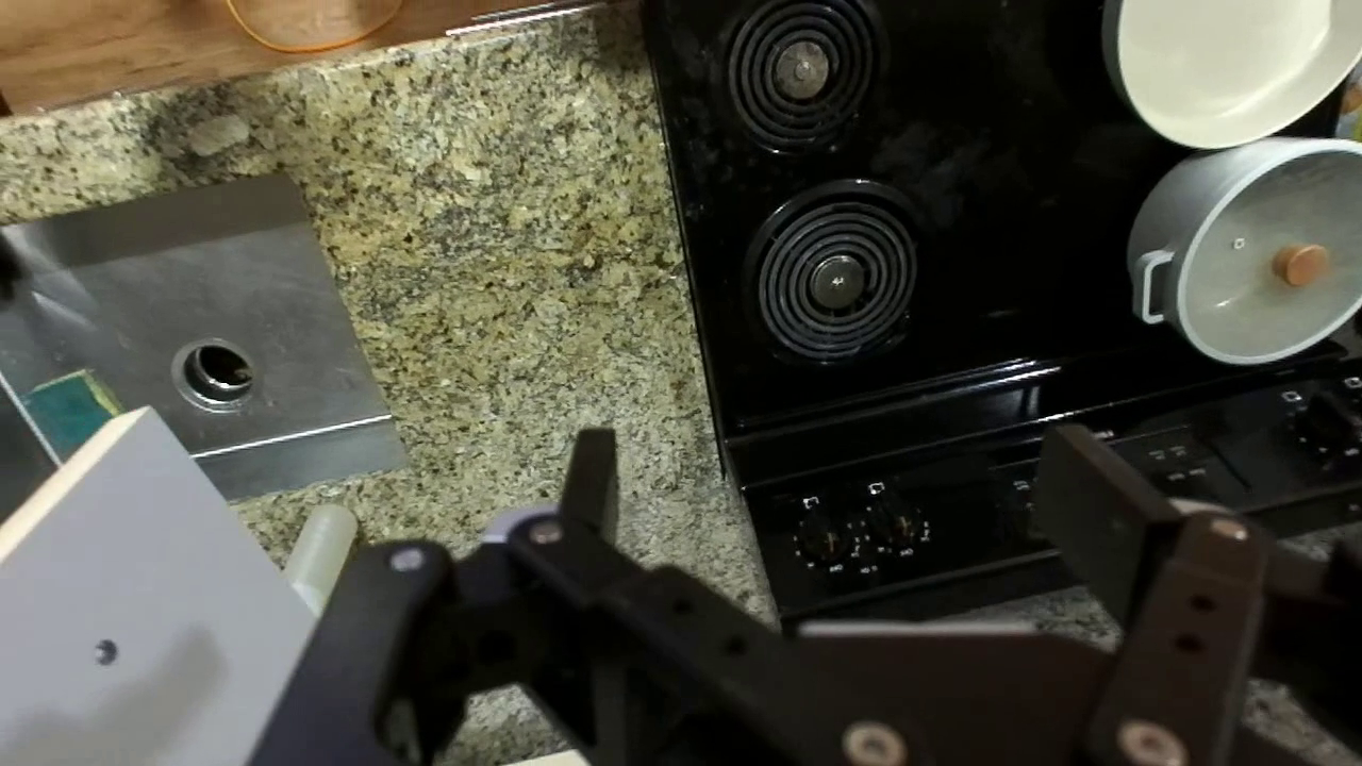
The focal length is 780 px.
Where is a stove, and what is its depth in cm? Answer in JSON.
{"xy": [903, 318], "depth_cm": 94.4}
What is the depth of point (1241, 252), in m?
0.86
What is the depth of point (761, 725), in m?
0.07
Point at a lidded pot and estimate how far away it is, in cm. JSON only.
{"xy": [1256, 254], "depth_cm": 85.9}
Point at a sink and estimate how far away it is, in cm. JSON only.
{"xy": [265, 297], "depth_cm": 104.5}
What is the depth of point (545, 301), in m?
0.93
